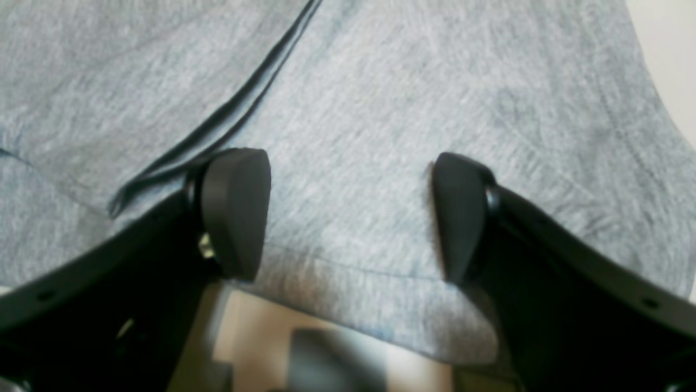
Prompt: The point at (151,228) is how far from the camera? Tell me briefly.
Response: Approximately 65 mm.

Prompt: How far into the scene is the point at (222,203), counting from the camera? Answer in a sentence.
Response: I'd say 72 mm.

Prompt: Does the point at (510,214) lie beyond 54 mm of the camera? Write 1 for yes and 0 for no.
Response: 1

